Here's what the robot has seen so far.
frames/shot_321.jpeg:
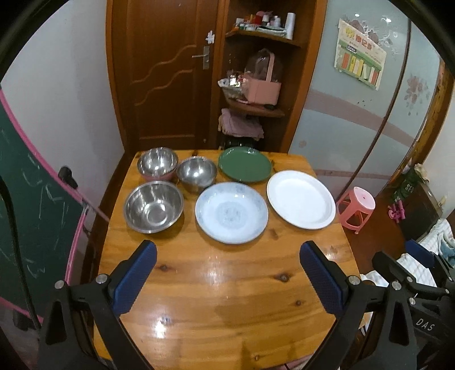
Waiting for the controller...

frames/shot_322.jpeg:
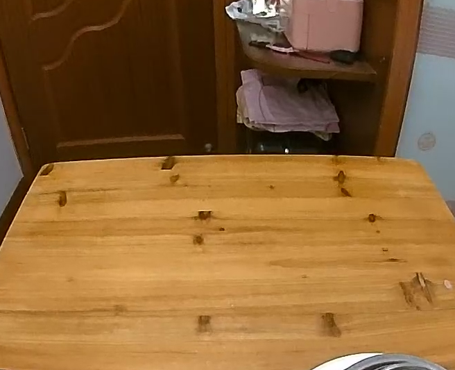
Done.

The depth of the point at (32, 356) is 39.9 cm.
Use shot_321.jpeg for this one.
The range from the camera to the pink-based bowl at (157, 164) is 48.9 cm.
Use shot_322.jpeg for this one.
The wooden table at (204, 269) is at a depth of 50.5 cm.
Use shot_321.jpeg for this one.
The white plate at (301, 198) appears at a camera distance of 51.7 cm.
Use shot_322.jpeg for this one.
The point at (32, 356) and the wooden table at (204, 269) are 22.6 cm apart.
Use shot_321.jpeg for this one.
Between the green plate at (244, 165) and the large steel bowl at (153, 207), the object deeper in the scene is the green plate.
